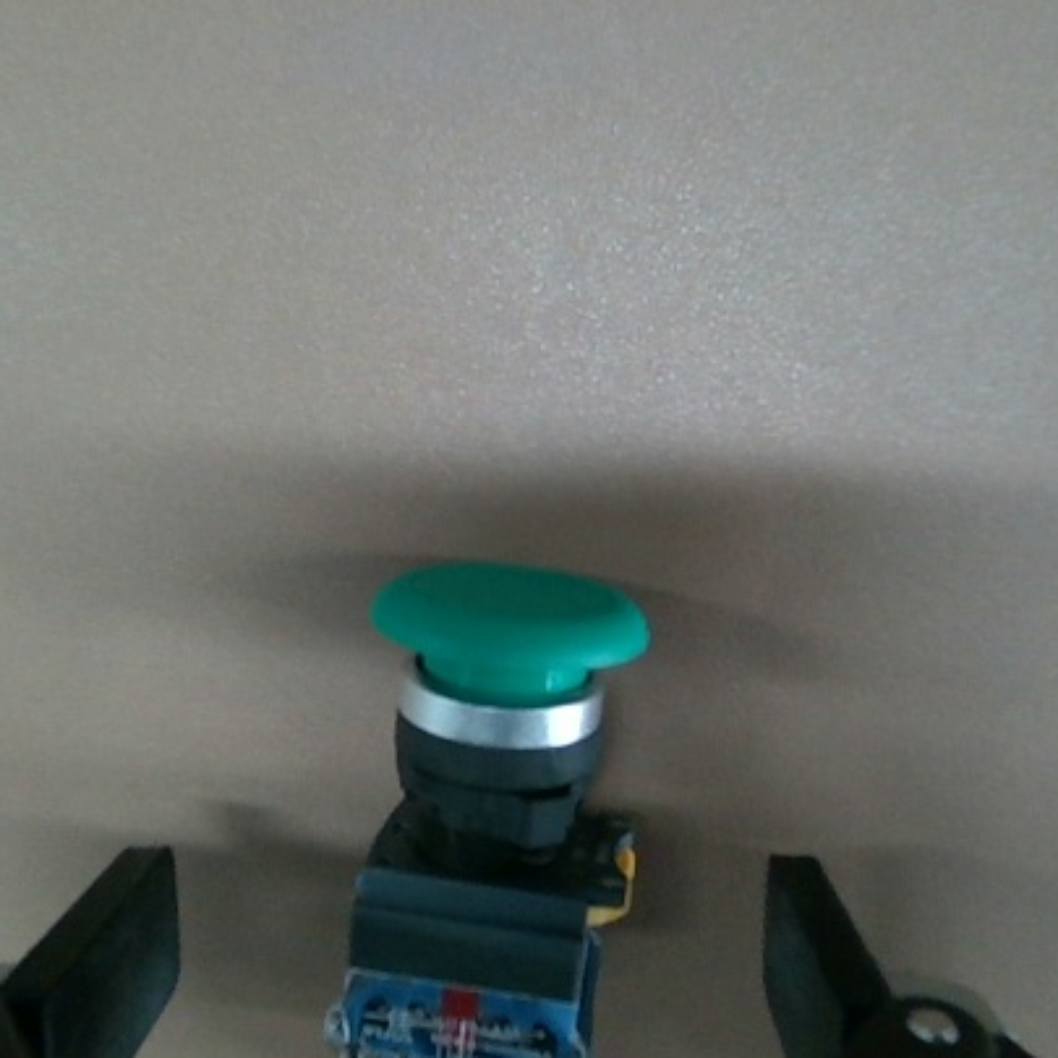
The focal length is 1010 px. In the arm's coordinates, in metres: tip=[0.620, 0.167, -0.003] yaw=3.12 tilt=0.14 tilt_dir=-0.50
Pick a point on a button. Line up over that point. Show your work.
Button: pixel (497, 785)
Going straight down, the gripper lands at: (480, 881)
Gap right in the picture: about 0.007 m
Gap up in the picture: about 0.025 m
Picture right, in the arm's axes = (cos(yaw), sin(yaw)) = (cos(3.12), sin(3.12)) = (-1.000, 0.022)
Picture up, in the arm's axes = (-sin(yaw), cos(yaw)) = (-0.022, -1.000)
Move = gap right * picture right + gap up * picture up = 0.007 * (-1.000, 0.022) + 0.025 * (-0.022, -1.000) = (-0.008, -0.025) m
New position = tip + move = (0.620, 0.167) + (-0.008, -0.025) = (0.612, 0.142) m
Length of the move = sqrt((-0.008)^2 + (-0.025)^2) = 0.026 m
Lined up before the move (within 0.02 m)? 0.026 >= 0.02, so no
